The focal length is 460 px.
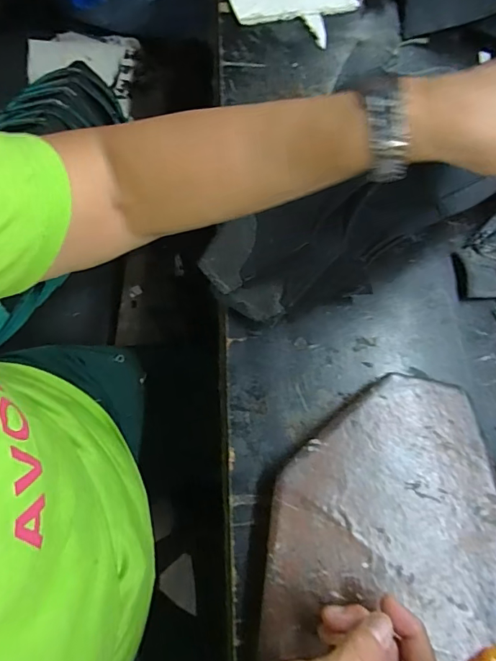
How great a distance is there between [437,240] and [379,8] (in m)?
0.320

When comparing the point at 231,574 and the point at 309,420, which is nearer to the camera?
the point at 231,574

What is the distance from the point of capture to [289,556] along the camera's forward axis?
34.3 cm

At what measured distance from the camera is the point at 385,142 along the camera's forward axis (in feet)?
0.833

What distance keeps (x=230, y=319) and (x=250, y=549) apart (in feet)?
0.591

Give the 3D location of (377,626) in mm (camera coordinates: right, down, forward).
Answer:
(75, 172, 292)

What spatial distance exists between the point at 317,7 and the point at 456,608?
0.601m

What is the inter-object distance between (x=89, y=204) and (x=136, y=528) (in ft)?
0.889

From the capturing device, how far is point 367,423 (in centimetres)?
37.6

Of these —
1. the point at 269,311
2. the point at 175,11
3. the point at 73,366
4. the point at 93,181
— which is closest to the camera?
the point at 93,181

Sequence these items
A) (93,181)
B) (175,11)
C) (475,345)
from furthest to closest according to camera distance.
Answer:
(175,11) → (475,345) → (93,181)

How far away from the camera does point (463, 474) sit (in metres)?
0.373

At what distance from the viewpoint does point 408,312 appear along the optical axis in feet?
1.404

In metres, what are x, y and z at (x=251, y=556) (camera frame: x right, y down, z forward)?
(0.002, 0.165, 0.360)

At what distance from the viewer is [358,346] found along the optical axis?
16.29 inches

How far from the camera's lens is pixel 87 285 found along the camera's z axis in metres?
0.635

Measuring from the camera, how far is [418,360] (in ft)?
1.366

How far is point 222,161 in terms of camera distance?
28.2 cm

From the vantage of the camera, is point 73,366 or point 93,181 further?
point 73,366

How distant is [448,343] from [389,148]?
226 millimetres

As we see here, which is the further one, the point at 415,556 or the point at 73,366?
the point at 73,366

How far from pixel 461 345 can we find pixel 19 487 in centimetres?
36.6

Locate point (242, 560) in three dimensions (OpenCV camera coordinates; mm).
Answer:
(-5, 167, 358)
